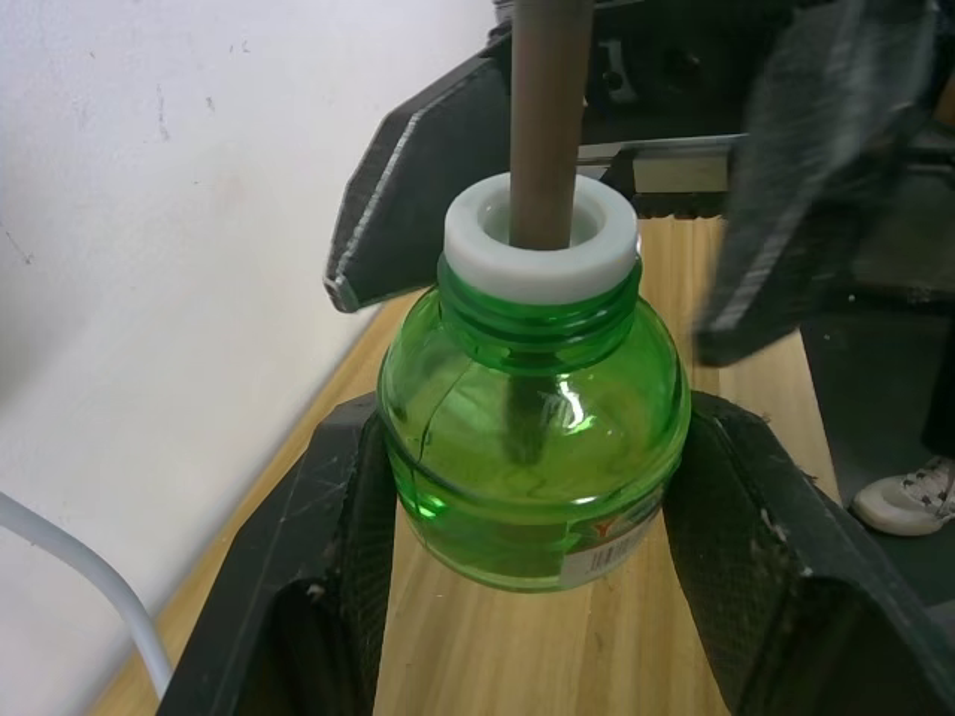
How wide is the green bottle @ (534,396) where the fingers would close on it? Around 1.5 in, I'd say.
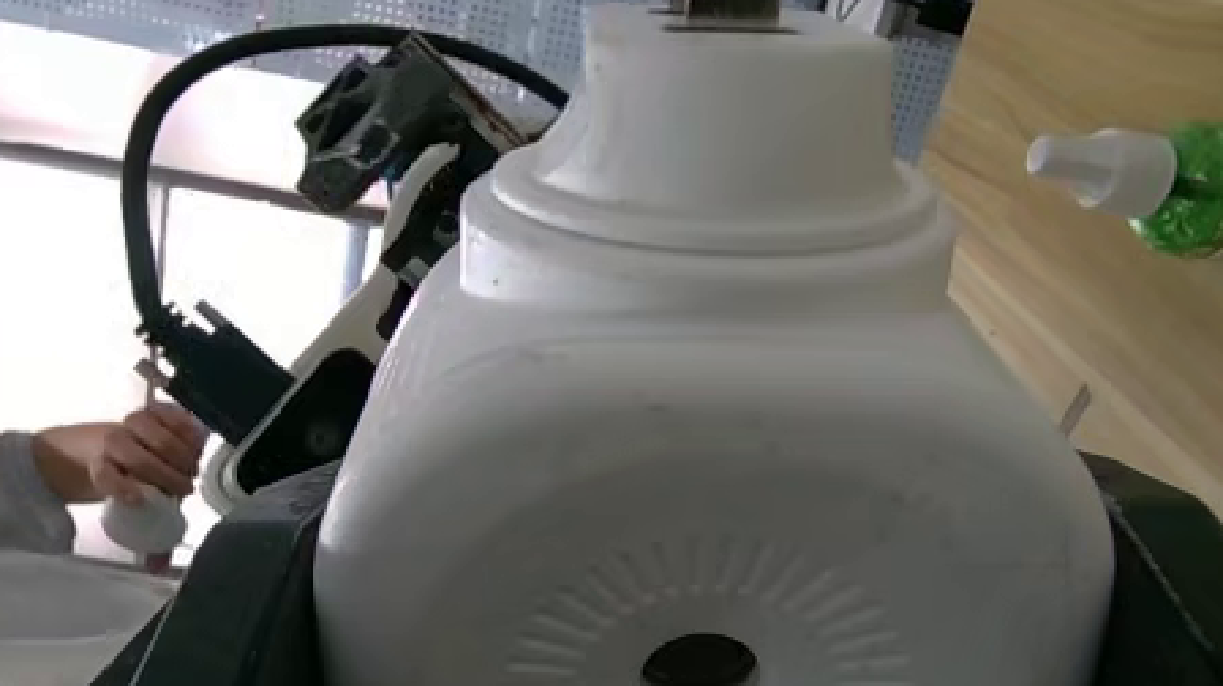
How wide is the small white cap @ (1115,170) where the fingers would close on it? Around 1.1 in, I'd say.
